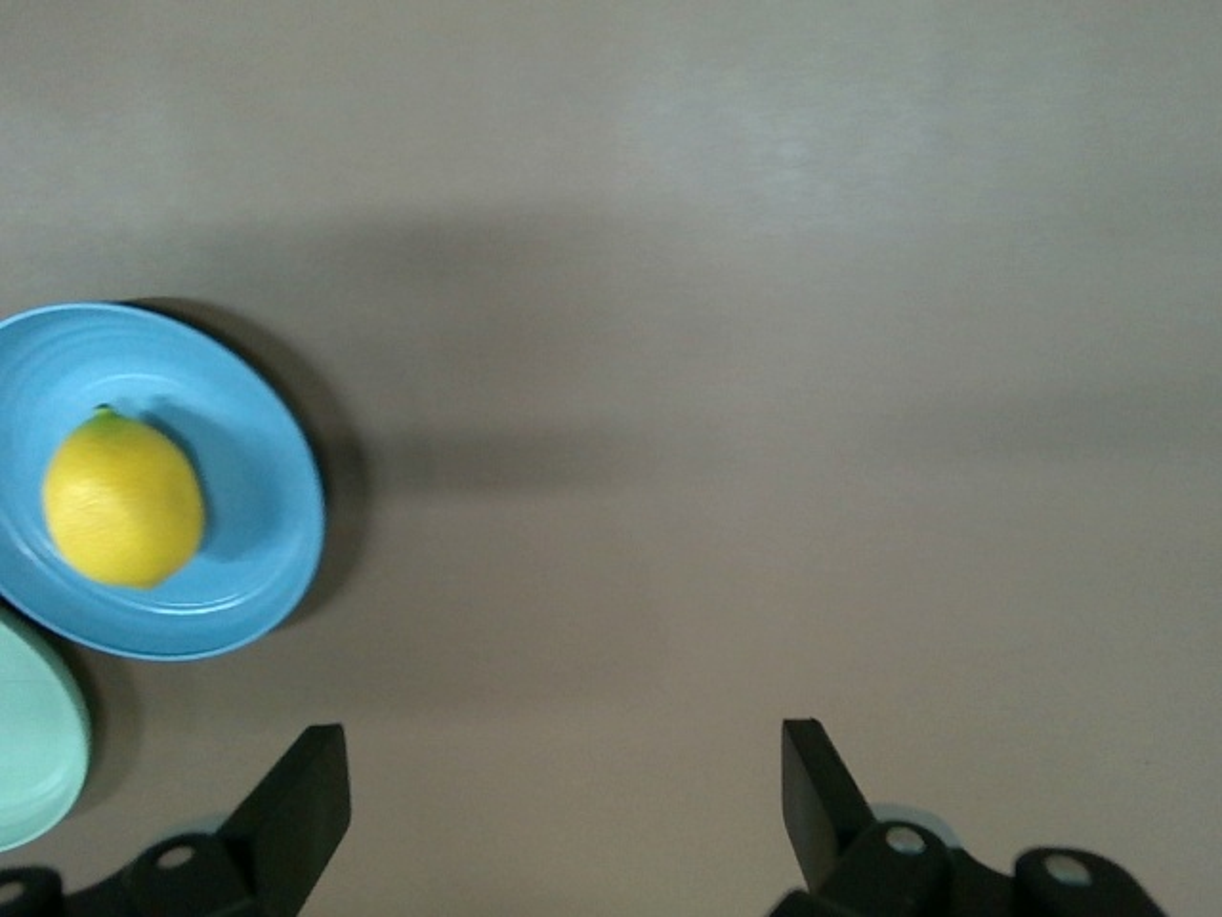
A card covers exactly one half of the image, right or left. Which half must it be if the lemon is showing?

right

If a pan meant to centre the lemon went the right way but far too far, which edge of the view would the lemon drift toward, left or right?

right

